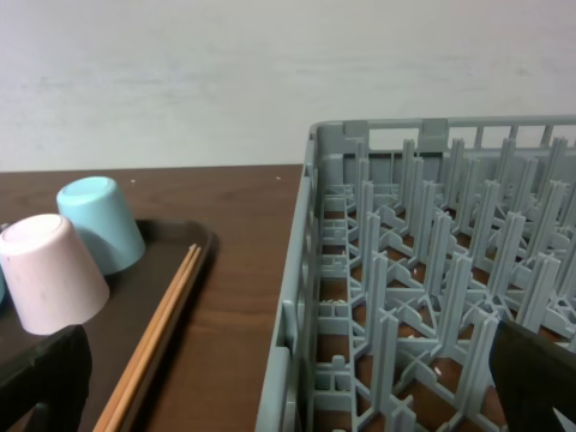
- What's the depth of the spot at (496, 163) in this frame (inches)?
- Maybe 17.8 in.
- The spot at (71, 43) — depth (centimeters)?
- Close to 56.1 cm.
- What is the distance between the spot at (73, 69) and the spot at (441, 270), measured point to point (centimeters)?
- About 57.9 cm apart.
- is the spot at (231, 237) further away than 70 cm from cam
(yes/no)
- No.
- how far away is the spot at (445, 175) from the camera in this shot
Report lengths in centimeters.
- It's 47.0 cm away.
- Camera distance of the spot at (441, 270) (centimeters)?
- Depth: 31.5 cm.
